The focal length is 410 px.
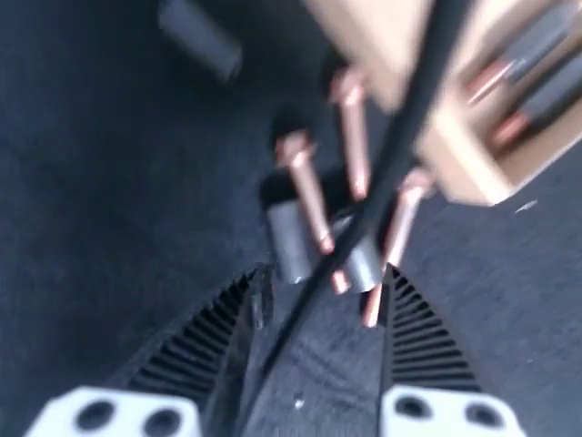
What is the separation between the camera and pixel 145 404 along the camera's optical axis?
7.4cm

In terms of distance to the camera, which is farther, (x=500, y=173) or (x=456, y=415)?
(x=500, y=173)

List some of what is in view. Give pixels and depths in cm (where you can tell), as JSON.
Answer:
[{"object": "black cable", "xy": [382, 172]}, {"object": "box", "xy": [455, 145], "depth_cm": 17.0}]

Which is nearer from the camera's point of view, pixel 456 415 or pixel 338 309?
pixel 456 415

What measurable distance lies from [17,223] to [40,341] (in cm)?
5.5

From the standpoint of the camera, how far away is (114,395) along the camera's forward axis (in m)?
0.08

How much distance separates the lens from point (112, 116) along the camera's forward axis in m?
0.19

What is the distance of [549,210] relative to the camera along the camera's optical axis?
0.692ft

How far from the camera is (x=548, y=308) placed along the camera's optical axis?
212 mm

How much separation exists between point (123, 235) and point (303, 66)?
11.7 cm

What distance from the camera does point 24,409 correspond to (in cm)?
18.9

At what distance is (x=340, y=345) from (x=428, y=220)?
76 mm

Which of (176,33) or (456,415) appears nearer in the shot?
(456,415)

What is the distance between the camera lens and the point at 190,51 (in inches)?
7.53

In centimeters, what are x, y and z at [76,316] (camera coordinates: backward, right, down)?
(-19.0, -10.5, 4.5)

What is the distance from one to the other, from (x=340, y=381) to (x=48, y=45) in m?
0.21

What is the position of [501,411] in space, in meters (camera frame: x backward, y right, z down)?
(-0.077, 0.037, 0.036)

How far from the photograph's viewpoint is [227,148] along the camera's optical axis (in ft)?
0.64
